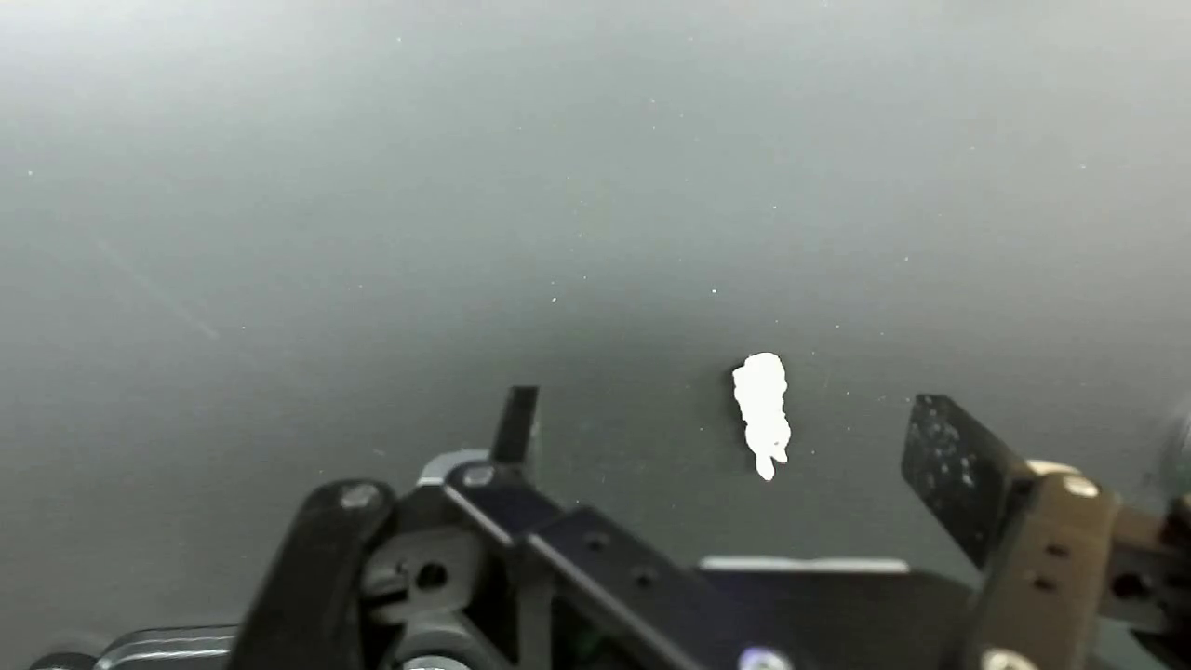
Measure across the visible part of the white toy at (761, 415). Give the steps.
Physical span ~ 10.1 cm
Edge pixels: (758, 353), (766, 479)
Span in pixels = sqrt((766 - 758)**2 + (479 - 353)**2) = 126 px
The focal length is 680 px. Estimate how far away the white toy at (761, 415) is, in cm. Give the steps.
Depth = focal length * physical span / span in pixels = 680 * 10.1 / 126 = 54.5 cm
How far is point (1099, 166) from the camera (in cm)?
49.2
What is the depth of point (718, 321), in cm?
52.4
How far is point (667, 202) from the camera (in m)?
0.494
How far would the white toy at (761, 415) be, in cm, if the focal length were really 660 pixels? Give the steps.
Depth = focal length * physical span / span in pixels = 660 * 10.1 / 126 = 52.9 cm
